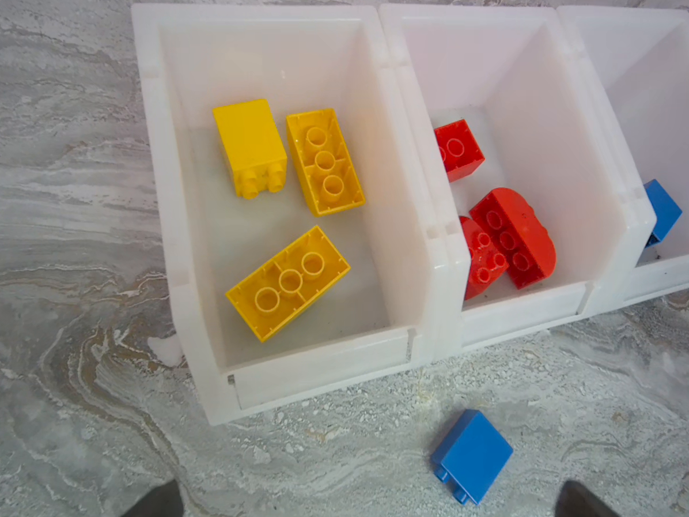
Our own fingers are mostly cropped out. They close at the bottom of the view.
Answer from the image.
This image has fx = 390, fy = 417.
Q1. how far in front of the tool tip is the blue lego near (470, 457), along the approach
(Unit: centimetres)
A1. 9.8 centimetres

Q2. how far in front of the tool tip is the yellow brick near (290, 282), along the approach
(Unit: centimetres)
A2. 14.0 centimetres

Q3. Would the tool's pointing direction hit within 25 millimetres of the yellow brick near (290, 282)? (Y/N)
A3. N

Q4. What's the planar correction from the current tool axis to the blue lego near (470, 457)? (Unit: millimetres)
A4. 62 millimetres to the right and 100 millimetres down

